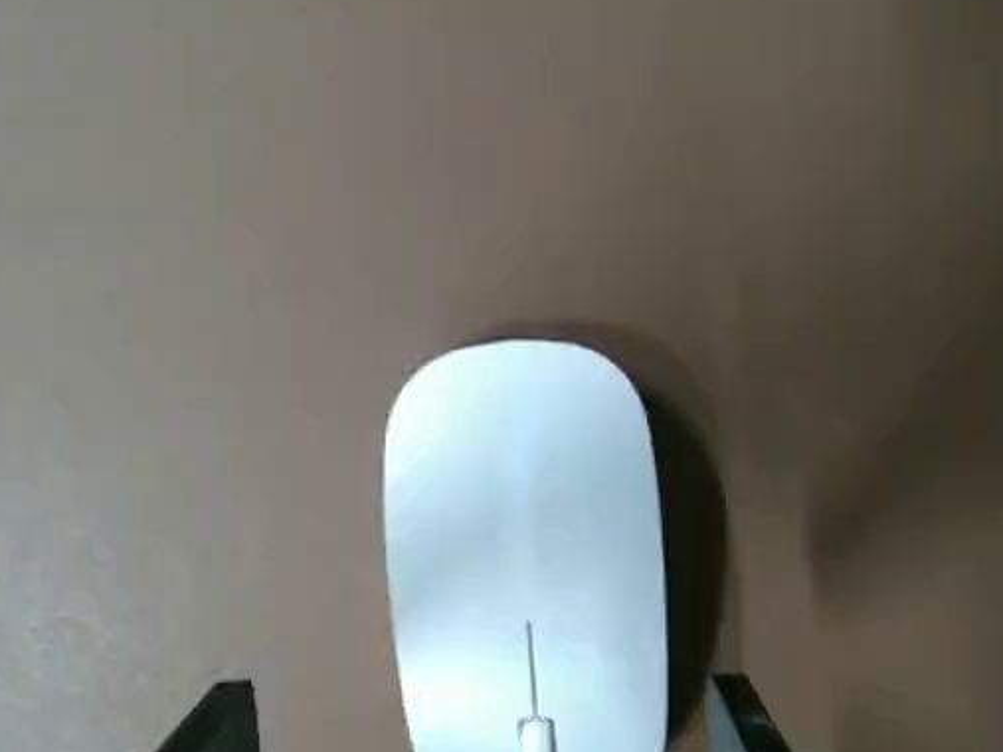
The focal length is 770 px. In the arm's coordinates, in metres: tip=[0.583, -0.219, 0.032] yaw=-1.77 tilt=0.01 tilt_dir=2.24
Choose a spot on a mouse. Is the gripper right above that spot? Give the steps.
Mouse: at (521, 493)
Where the gripper would land: (491, 667)
Offset right in the image ≈ 0.008 m
Offset up in the image ≈ 0.038 m
Image right, in the arm's axes = (cos(yaw), sin(yaw)) = (cos(-1.77), sin(-1.77)) = (-0.198, -0.980)
Image up, in the arm's axes = (-sin(yaw), cos(yaw)) = (0.980, -0.198)
Move = offset right × image right + offset up × image up = 0.008 × (-0.198, -0.980) + 0.038 × (0.980, -0.198) = (0.036, -0.015) m
Goal = tip + move = (0.583, -0.219) + (0.036, -0.015) = (0.619, -0.234) m
Length of the move = √(0.036² + (-0.015)²) = 0.039 m
Lined up (within 0.02 m)? 0.039 ≥ 0.02, so no
